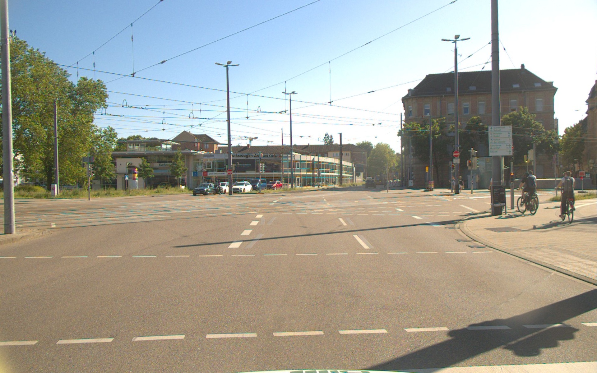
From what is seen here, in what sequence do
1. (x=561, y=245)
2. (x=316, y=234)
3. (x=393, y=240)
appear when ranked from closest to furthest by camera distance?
1. (x=561, y=245)
2. (x=393, y=240)
3. (x=316, y=234)

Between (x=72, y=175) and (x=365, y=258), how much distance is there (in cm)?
7561

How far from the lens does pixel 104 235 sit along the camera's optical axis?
48.1 feet

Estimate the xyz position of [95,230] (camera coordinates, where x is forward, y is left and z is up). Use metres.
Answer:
(15.89, 6.57, -1.42)

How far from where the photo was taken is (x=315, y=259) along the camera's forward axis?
10306 mm

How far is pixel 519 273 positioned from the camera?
29.1 feet

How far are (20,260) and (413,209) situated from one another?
19.7 m

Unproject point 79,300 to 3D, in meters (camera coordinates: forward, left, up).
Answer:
(6.55, 2.93, -1.46)

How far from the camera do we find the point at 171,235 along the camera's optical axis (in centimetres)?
1471

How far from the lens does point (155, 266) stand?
930cm

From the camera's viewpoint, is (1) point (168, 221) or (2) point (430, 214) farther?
(2) point (430, 214)

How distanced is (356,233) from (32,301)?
1031cm

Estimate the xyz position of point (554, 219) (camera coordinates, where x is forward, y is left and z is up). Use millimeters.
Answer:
(18024, -9023, -1235)

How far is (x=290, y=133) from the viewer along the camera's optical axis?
77.0 metres

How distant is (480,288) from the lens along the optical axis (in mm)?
7464

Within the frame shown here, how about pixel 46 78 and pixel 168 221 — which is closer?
pixel 168 221

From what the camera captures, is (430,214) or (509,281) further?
(430,214)

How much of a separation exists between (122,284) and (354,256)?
16.5ft

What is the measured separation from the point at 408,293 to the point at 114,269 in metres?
5.26

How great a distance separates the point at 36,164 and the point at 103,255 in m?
60.8

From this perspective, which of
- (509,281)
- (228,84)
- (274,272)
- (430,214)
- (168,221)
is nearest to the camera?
(509,281)

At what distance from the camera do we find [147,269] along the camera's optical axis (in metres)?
9.08

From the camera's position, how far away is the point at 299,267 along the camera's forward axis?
30.5 ft
